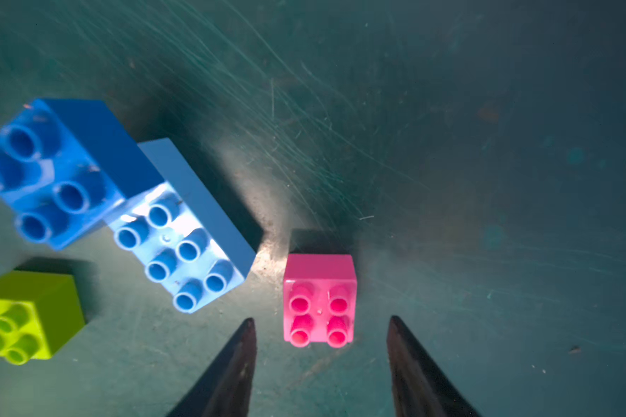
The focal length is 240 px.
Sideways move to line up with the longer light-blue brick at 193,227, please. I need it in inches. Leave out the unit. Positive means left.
+2.1
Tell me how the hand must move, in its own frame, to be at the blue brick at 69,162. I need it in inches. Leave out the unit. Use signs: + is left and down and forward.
+3.0, -2.7, +0.2
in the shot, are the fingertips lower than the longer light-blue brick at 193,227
yes
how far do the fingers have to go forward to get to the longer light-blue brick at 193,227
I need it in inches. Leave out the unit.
0.8
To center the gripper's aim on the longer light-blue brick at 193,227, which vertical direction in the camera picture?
up
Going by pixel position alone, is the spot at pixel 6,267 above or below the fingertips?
above
